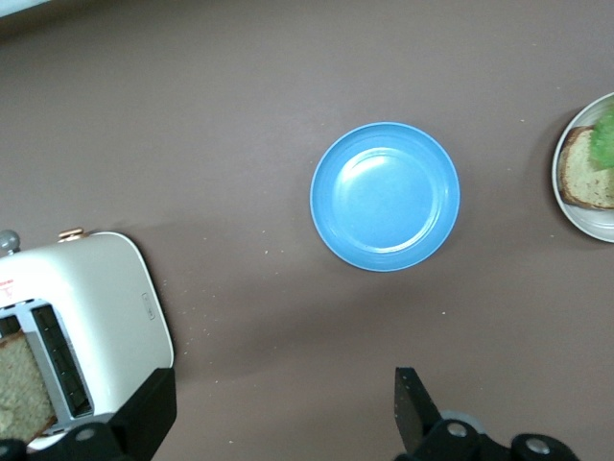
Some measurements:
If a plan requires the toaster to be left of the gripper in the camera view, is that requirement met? Yes
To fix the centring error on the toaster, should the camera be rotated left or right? Left
